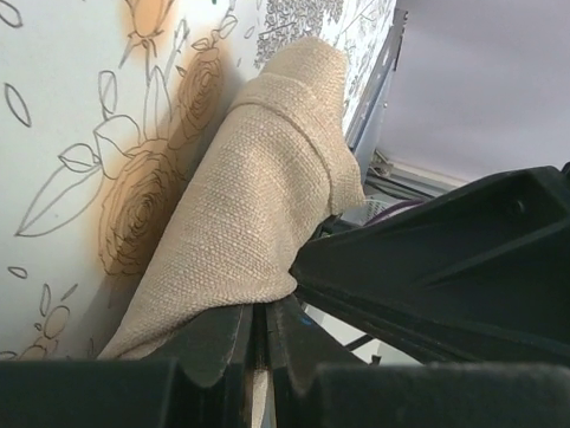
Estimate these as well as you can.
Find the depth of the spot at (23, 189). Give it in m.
approx. 0.085 meters
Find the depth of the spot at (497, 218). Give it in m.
approx. 0.150 meters
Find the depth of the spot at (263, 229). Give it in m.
approx. 0.116 meters
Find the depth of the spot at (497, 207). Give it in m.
approx. 0.150 meters
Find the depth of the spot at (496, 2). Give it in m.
approx. 0.488 meters
